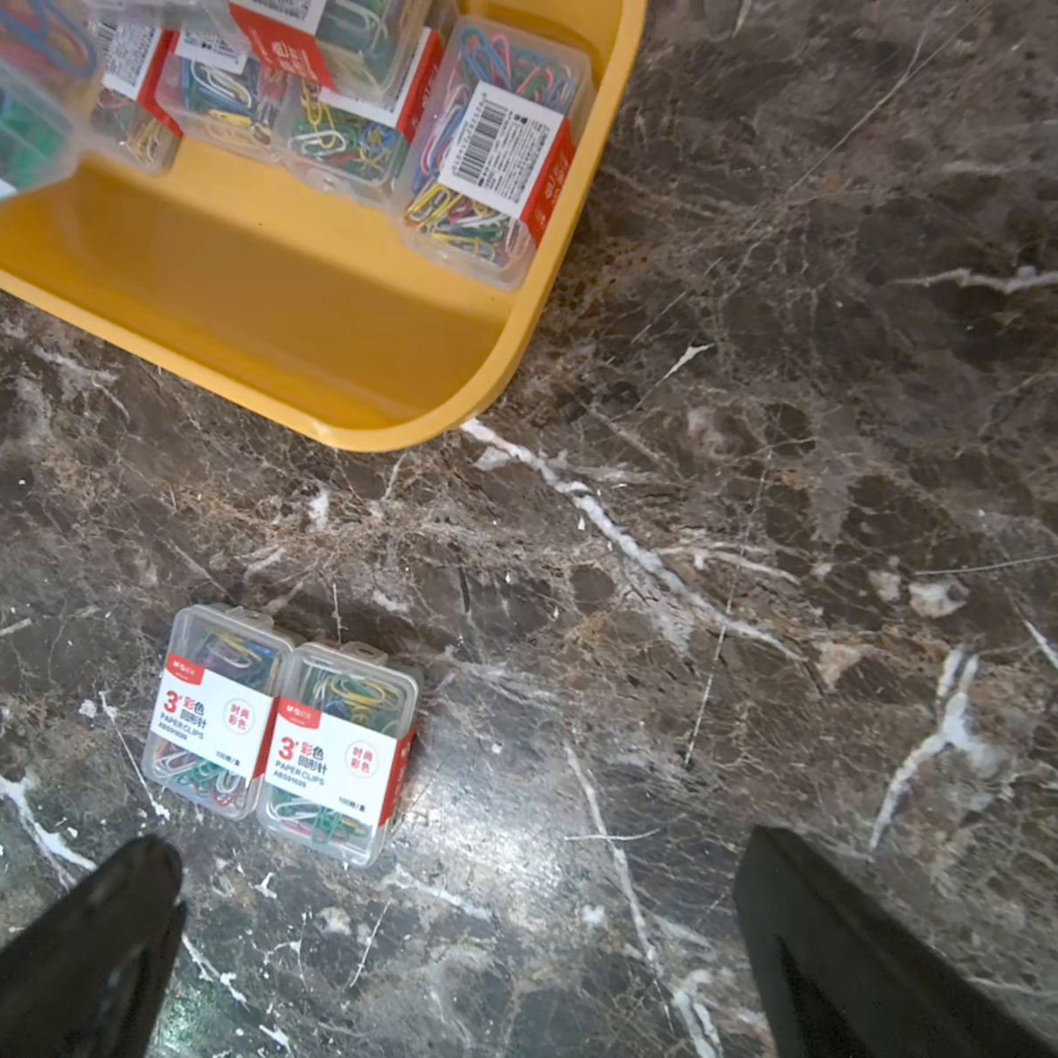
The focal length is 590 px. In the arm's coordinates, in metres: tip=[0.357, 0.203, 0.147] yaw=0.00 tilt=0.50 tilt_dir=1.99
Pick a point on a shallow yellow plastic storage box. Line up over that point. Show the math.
Shallow yellow plastic storage box: at (260, 284)
Spot straight below the gripper: (541, 664)
Gap right in the image ~ -0.115 m
Gap up in the image ~ 0.141 m
Image right, in the arm's axes = (cos(yaw), sin(yaw)) = (cos(0.00), sin(0.00)) = (1.000, 0.000)
Image up, in the arm's axes = (-sin(yaw), cos(yaw)) = (0.000, 1.000)
Move = gap right * image right + gap up * image up = -0.115 * (1.000, 0.000) + 0.141 * (0.000, 1.000) = (-0.115, 0.141) m
New position = tip + move = (0.357, 0.203) + (-0.115, 0.141) = (0.242, 0.344) m
Length of the move = sqrt((-0.115)**2 + 0.141**2) = 0.182 m
Lined up before moving (within 0.02 m)? 0.182 >= 0.02, so no
